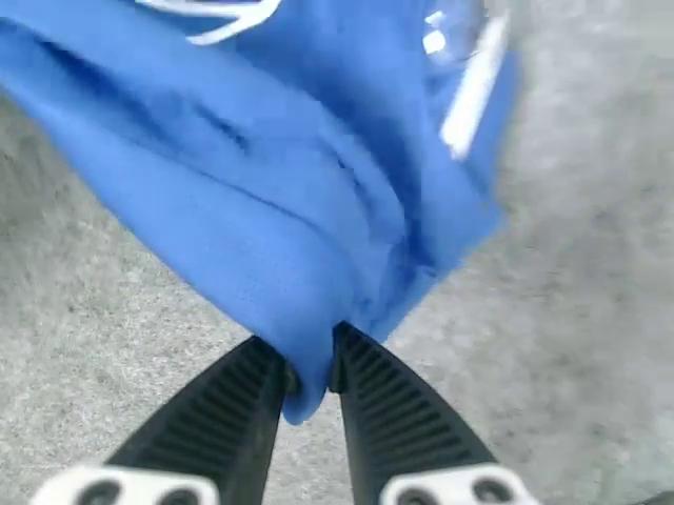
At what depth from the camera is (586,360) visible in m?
0.23

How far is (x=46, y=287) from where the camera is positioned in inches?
8.12

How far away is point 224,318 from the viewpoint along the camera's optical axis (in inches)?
8.46

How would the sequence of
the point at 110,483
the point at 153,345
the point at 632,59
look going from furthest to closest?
the point at 153,345, the point at 632,59, the point at 110,483

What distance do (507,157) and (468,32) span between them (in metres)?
0.05

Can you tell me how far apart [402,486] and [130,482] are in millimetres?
41

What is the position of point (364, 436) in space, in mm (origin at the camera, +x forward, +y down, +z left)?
(91, 35, -3)

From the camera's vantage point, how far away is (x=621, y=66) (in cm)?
18.7

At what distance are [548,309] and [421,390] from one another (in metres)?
0.14

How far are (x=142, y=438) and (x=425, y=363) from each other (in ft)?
0.54

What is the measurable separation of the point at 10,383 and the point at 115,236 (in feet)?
0.30

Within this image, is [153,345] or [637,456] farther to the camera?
[637,456]

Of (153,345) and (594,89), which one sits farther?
(153,345)

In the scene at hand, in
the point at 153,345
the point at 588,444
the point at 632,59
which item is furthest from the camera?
the point at 588,444

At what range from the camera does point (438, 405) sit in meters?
0.10

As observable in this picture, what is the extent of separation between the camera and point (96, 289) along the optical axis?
20.8cm

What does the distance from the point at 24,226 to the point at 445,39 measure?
184 mm

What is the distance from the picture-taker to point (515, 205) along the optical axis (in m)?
0.20

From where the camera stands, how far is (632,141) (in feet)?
0.65

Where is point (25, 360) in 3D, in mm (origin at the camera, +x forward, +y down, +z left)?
(216, 49, 146)

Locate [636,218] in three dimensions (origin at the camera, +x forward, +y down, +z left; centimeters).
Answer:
(20.9, -1.5, -12.7)

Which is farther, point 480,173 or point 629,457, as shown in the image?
point 629,457

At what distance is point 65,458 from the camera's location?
0.767 feet
